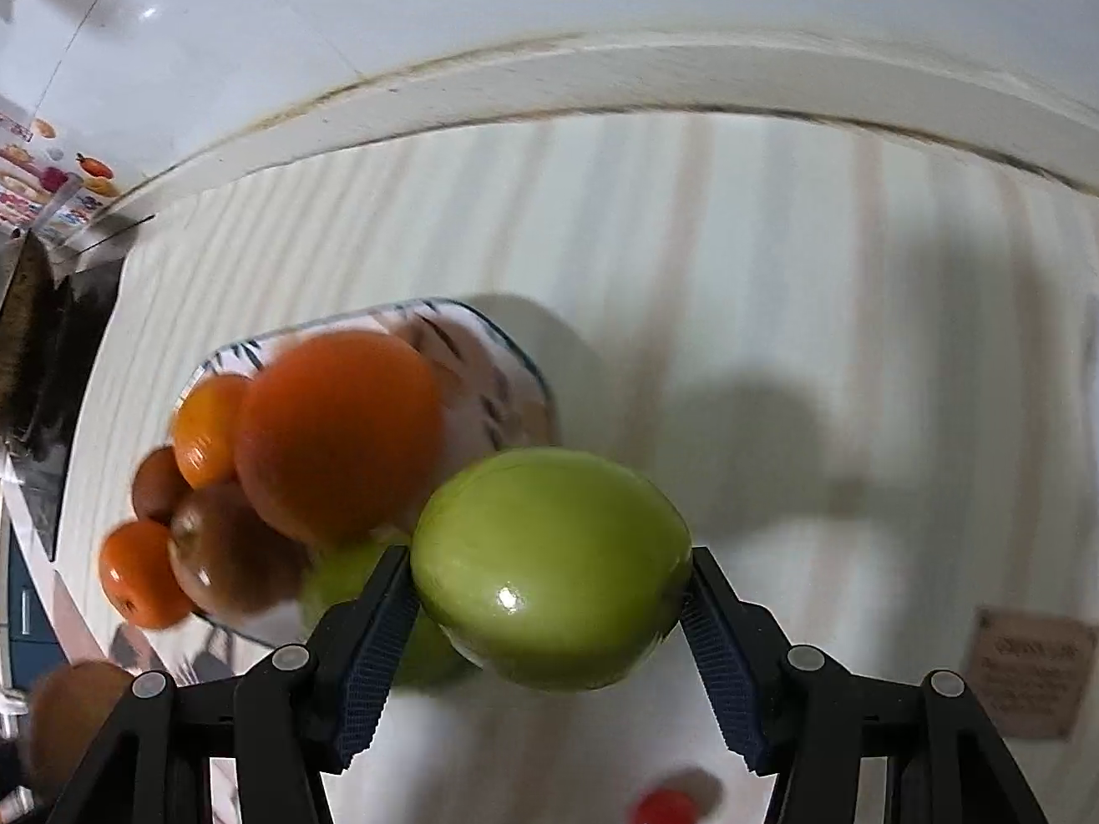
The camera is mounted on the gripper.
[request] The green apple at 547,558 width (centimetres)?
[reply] It measures about 5.5 cm.
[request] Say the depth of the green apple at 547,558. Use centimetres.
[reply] Roughly 8.8 cm.
